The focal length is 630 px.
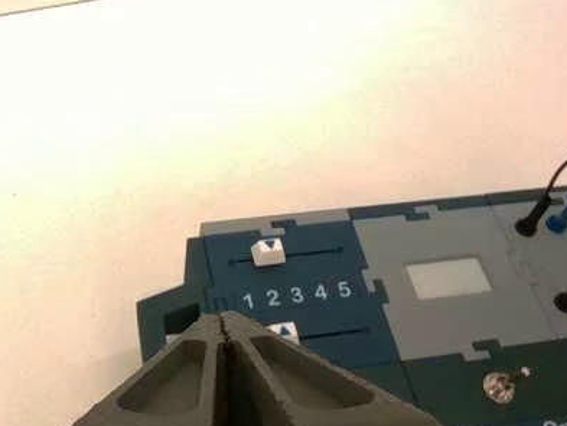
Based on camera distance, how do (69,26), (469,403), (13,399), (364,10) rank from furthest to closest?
(364,10)
(69,26)
(13,399)
(469,403)

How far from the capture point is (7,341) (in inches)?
16.57

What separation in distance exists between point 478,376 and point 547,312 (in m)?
0.068

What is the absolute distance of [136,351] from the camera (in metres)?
0.434

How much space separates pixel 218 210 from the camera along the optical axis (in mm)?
518

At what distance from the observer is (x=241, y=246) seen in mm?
396

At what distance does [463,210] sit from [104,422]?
1.288 ft

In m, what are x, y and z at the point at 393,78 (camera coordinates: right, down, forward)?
(0.104, -0.132, 0.644)

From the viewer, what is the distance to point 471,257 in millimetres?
424

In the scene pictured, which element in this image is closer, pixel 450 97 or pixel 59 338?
pixel 59 338

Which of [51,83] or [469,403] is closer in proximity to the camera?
[469,403]

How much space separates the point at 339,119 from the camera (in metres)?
0.601

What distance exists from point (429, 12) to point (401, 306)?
0.432 metres

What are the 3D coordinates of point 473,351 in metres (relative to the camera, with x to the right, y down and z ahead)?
(0.109, 0.081, 0.384)

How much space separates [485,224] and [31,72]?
0.422 m

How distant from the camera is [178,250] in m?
0.489

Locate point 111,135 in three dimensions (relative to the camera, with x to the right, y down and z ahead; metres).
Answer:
(-0.154, -0.070, 0.546)

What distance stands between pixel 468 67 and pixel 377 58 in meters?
0.092

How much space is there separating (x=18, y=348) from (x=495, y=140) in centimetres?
45.7

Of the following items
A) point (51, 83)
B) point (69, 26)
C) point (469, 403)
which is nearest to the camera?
point (469, 403)

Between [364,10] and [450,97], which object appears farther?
[364,10]

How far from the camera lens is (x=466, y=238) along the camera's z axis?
0.432m

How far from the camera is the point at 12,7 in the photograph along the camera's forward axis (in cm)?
61.5
